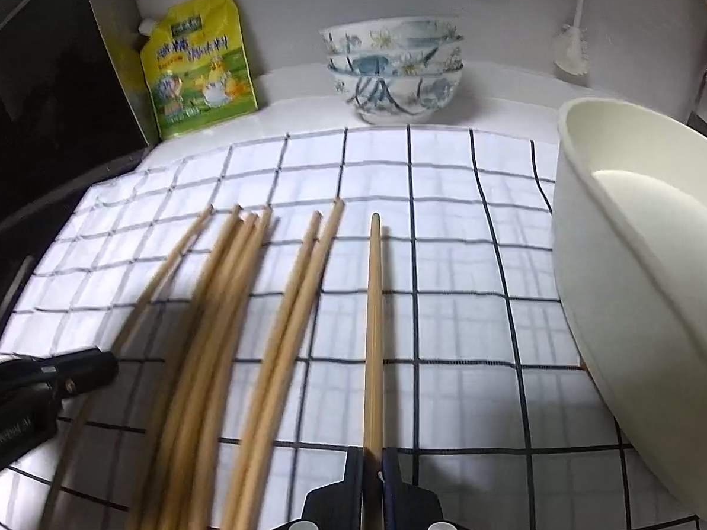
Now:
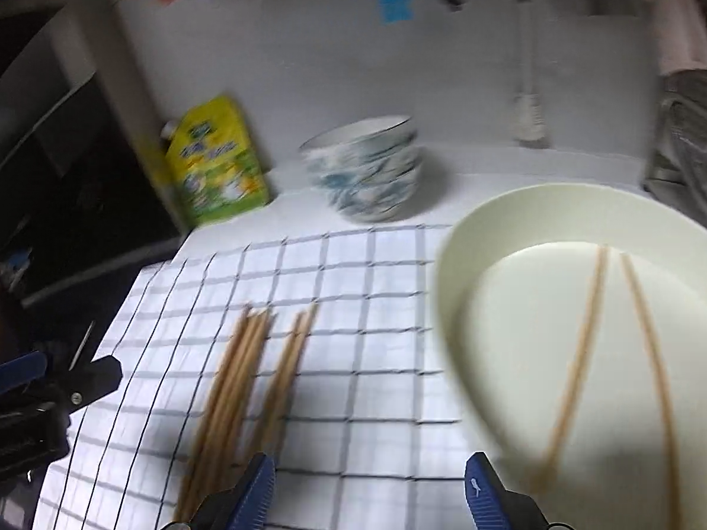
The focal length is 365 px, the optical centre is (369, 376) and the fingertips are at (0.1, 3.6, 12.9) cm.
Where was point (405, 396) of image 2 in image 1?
[494, 329]
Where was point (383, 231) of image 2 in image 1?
[424, 131]
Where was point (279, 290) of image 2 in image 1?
[282, 190]
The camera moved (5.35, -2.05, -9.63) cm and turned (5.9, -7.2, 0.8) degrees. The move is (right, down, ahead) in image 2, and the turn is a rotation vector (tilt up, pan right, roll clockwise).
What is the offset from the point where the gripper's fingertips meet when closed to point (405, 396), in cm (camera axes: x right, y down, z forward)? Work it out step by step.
Same point in image 1: (494, 329)
Lens distortion: small
With the camera's turn undone = (494, 329) rotated by (-5.9, 7.2, -0.8) degrees = (546, 363)
Parallax in x = 546 - 405 = 141 px
Pixels from centre = 546 - 369 = 177 px
Depth = (focal length * move right - pixels from centre * move ahead) / parallax = (365 * 5.35 - 177 * (-9.63)) / 141 = (1952.75 - (-1704.51)) / 141 = 3657.26 / 141 = 25.9 cm
Right of the camera = (x - centre x) * depth / focal length = (405 - 369) * 25.9 / 365 = 2.6 cm
Down from the camera = (y - centre y) * depth / focal length = (396 - 376) * 25.9 / 365 = 1.4 cm
From the fingertips = (right, down, depth) - fingertips = (2.6, 1.4, 25.9) - (0.1, 3.6, 12.9) = (2.5, -2.2, 13.0) cm
Is that point where the fingertips would close? no
